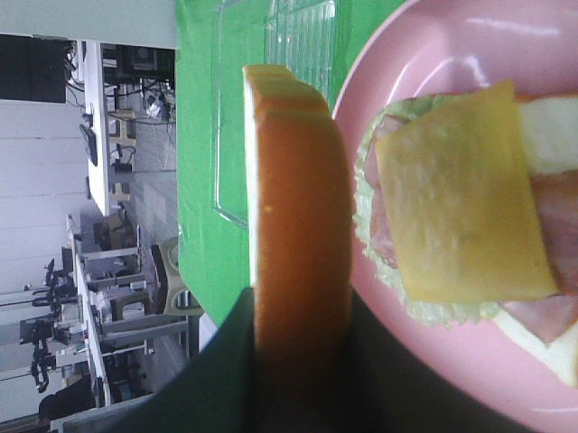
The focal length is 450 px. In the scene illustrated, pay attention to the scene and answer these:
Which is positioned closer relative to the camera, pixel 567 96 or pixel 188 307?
pixel 567 96

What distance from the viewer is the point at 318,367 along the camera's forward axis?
85 mm

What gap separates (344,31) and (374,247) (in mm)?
161

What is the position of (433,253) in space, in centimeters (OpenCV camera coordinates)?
(6.6, 2.4, 20.7)

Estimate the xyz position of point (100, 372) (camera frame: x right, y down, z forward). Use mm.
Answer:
(-940, 855, 2274)

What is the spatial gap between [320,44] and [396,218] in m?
0.18

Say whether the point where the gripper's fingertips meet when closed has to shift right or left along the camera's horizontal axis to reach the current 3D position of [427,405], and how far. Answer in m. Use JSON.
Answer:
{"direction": "right", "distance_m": 0.020}

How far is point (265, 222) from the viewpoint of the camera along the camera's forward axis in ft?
0.26

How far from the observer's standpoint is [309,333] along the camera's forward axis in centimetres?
8.4

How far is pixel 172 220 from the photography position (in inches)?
143.37

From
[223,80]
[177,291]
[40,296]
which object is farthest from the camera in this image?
[40,296]

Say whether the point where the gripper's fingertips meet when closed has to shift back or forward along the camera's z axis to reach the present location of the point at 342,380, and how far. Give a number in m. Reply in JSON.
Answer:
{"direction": "back", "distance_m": 0.034}

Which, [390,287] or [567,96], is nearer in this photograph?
[567,96]

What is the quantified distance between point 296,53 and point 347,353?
0.33 m

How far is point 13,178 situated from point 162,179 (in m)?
2.76

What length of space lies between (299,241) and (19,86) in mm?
2681

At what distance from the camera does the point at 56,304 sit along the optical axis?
4116 mm

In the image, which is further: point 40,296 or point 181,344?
point 40,296

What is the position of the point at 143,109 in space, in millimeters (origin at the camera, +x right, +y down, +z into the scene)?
(-1344, -841, 4174)

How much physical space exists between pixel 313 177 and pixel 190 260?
65.8cm

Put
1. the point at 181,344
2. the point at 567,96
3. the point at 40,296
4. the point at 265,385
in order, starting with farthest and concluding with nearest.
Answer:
the point at 40,296 > the point at 181,344 > the point at 567,96 > the point at 265,385

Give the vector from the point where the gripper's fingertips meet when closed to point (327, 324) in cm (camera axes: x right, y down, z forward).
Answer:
(0.7, -0.8, -3.6)

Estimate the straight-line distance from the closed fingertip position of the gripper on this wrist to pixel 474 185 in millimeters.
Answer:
106

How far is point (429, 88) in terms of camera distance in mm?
246

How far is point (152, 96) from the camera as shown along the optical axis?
3.62 meters

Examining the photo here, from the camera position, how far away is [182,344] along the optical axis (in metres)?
3.49

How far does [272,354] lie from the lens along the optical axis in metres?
0.09
